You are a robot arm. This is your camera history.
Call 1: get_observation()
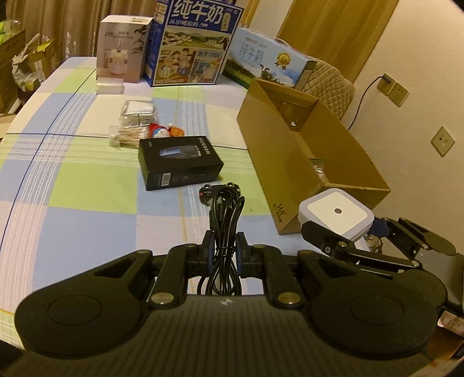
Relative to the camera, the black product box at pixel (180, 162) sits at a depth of 0.325 m.
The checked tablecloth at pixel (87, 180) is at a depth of 0.295 m.
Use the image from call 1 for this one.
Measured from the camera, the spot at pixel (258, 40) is 0.589 m away.
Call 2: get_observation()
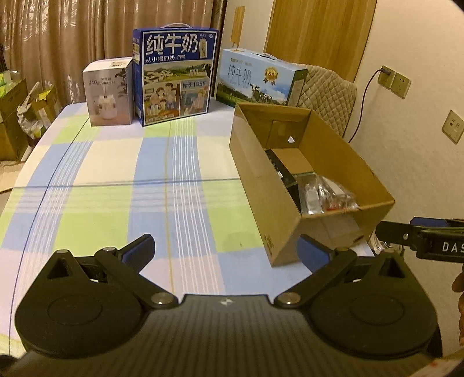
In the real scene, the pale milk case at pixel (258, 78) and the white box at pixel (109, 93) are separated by 0.443 m, point to point.
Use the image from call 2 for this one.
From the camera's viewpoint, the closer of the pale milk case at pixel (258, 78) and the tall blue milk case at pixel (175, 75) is the tall blue milk case.
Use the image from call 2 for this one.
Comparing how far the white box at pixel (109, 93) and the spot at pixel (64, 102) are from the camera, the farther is the spot at pixel (64, 102).
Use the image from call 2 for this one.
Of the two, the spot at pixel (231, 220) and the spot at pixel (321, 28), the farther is the spot at pixel (321, 28).
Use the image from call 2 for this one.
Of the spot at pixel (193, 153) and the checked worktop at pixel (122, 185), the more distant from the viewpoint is the spot at pixel (193, 153).
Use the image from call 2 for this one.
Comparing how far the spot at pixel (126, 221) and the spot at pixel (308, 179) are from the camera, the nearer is the spot at pixel (126, 221).
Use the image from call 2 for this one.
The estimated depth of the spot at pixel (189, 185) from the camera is 0.432 m.
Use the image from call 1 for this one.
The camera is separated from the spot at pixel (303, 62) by 0.549 m.
